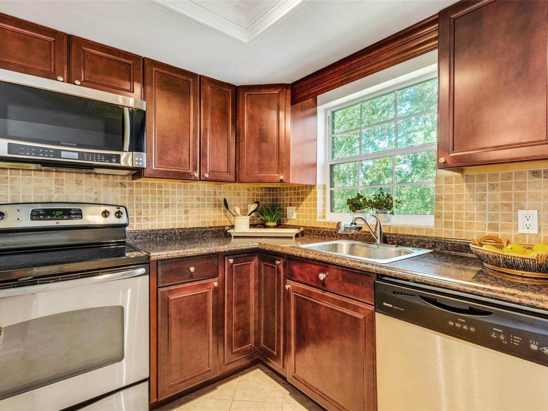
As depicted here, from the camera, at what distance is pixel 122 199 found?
2045mm

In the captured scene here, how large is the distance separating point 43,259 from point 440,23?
7.71ft

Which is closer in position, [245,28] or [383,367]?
[383,367]

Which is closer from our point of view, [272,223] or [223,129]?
[223,129]

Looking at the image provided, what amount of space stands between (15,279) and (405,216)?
2.19 meters

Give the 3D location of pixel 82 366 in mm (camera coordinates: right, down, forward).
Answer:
(-942, 789, 1370)

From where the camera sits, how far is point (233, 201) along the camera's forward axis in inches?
105

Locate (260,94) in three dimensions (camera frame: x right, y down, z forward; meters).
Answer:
(-0.11, -0.92, 2.34)

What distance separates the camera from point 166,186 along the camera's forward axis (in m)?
2.26

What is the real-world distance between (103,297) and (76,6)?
1464 millimetres

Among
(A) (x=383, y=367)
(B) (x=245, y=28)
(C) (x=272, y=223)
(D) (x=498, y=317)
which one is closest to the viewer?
(D) (x=498, y=317)

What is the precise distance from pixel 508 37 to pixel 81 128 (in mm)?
2157

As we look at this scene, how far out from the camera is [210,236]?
2389 mm

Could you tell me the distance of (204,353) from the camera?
71.2 inches

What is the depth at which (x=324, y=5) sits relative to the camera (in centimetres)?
140

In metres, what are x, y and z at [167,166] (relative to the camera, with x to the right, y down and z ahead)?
(-0.75, -0.27, 1.98)

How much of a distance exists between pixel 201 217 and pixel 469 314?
1.97m

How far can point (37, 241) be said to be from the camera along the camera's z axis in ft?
5.30

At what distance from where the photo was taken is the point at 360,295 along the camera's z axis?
140 cm

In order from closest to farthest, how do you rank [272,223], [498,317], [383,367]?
1. [498,317]
2. [383,367]
3. [272,223]

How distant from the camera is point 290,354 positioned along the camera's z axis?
1.80 m

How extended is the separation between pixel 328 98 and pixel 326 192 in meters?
0.79

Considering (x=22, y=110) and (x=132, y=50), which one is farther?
(x=132, y=50)
